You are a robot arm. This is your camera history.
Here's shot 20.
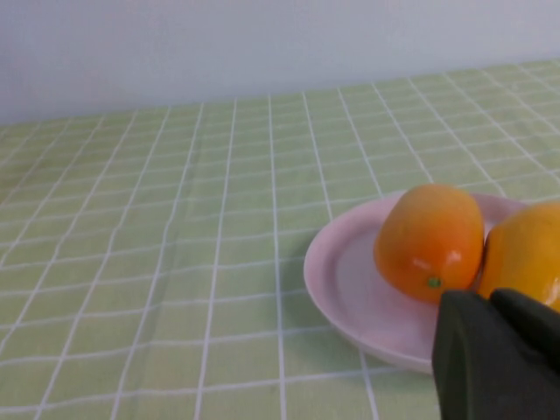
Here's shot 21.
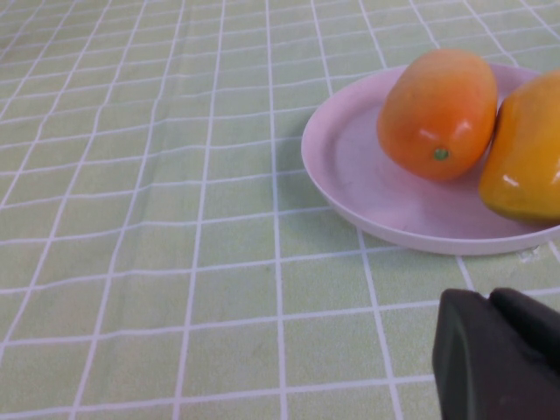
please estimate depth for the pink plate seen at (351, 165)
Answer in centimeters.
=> 34.6 centimeters.
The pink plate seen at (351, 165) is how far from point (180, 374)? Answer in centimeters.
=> 17.2 centimeters.
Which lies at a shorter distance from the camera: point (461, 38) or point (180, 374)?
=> Point (180, 374).
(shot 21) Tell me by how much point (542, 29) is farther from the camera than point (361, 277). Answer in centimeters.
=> 17.3 centimeters.
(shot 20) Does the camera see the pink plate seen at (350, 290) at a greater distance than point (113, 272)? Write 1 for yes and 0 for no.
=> 0
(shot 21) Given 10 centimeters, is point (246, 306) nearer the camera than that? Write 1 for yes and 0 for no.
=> 0
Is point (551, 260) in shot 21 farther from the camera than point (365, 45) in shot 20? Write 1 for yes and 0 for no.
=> 0
